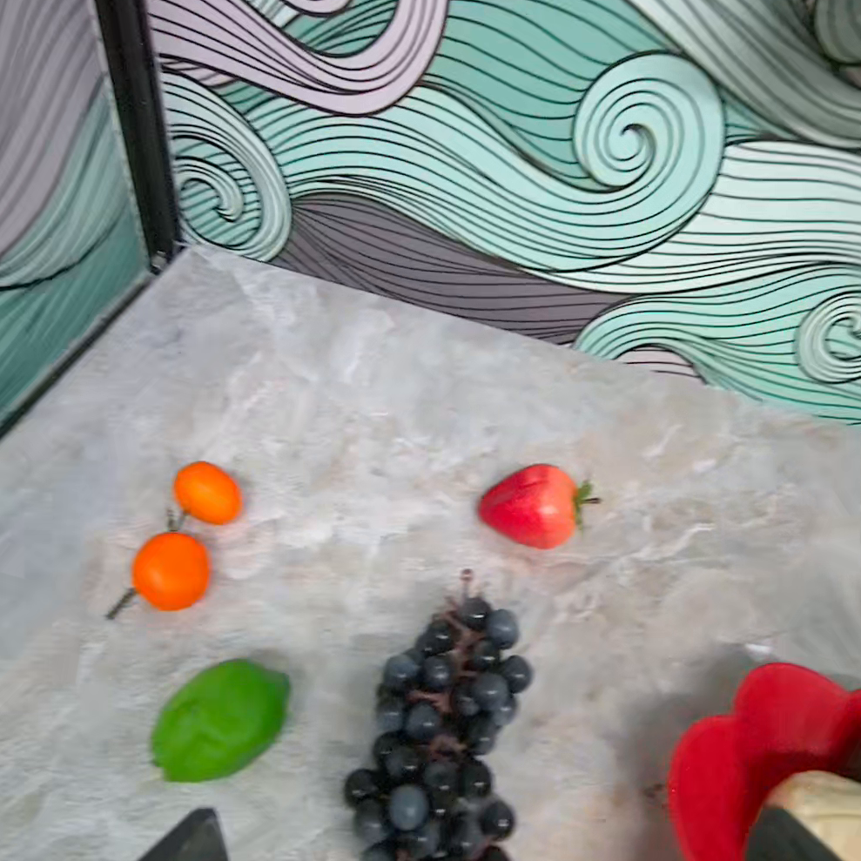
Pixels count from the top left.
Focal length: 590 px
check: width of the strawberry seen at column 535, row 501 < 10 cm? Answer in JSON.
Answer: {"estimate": true}
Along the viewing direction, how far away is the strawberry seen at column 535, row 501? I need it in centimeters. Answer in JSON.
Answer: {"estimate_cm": 41.4}
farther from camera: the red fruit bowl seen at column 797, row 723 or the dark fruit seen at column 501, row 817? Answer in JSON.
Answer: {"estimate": "red fruit bowl"}
